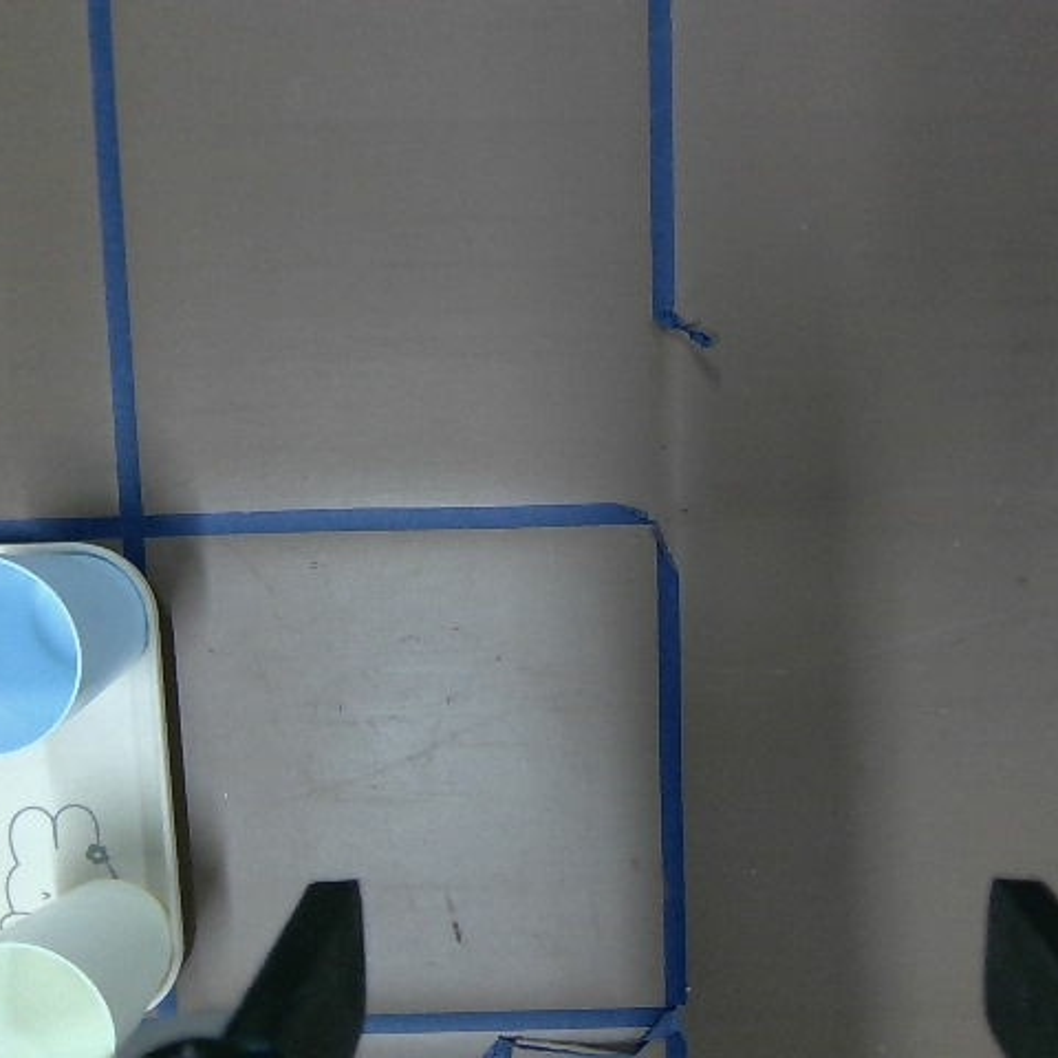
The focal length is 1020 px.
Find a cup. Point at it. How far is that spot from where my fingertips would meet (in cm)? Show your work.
Where the fingertips would meet: at (684, 899), depth: about 16.0 cm
Cup: at (9, 640), depth: about 44.6 cm
Ahead = object depth - fingertip depth = 44.6 - 16.0 = 28.6 cm
Right of the fingertips: about -27.2 cm
Down from the fingertips: about -1.1 cm
Total distance = sqrt(ahead^2 + right^2 + down^2) = sqrt(28.6^2 + (-27.2)^2 + (-1.1)^2) = 39.5 cm
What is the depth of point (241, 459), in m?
0.457
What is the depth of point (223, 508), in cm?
46.0
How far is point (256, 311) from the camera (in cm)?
45.0
